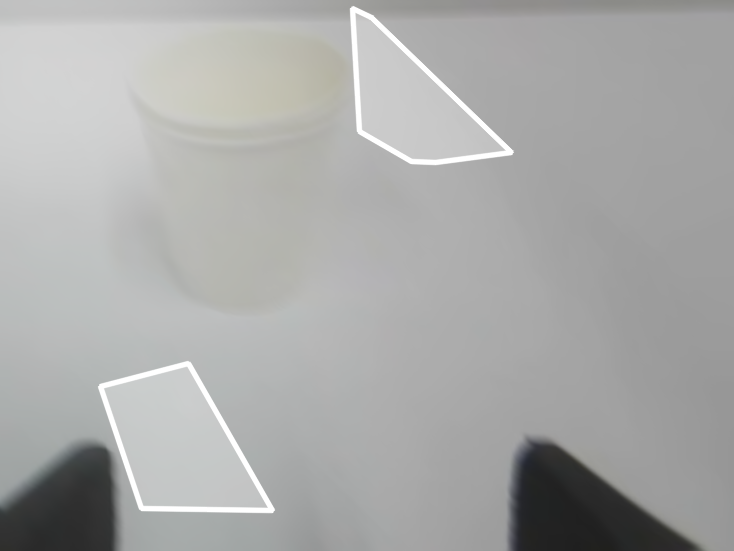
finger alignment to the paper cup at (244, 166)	Left by 2.1 centimeters, up by 3.1 centimeters.
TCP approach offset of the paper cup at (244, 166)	12.6 centimeters.
